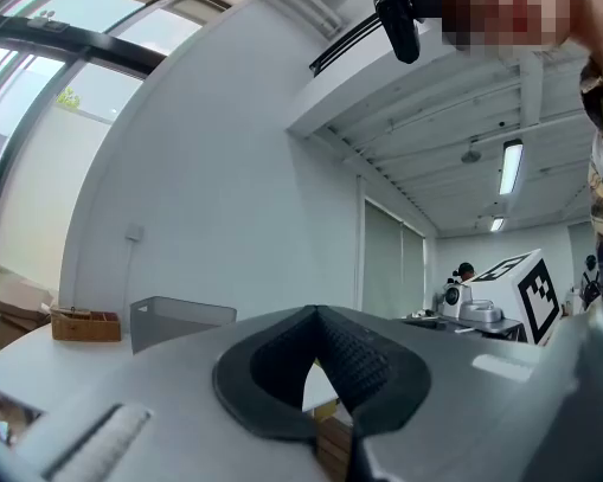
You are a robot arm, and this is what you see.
Q1. Is point column 328, row 190 or is point column 339, row 110 the farther one from the camera?
A1. point column 328, row 190

Q2. Is point column 320, row 267 or is point column 401, row 190 the farther one from the camera?
A2. point column 401, row 190

Q3. Is point column 173, row 194 or is point column 437, row 115 the farther one from the camera?
A3. point column 437, row 115

Q4. If I'm looking through this camera, how far away is point column 260, row 142 in feet? Roughly is fine. Write numbers in words.
A4. four feet

Q5. what is distance between point column 339, row 110 and point column 320, row 267
(Unit: feet) Roughly is fine. Write numbers in words.
A5. four feet

Q6. Estimate the true distance between point column 437, row 115 and point column 173, row 194. (Unit: feet) Roughly is fine. Write numbers in words.
A6. seven feet

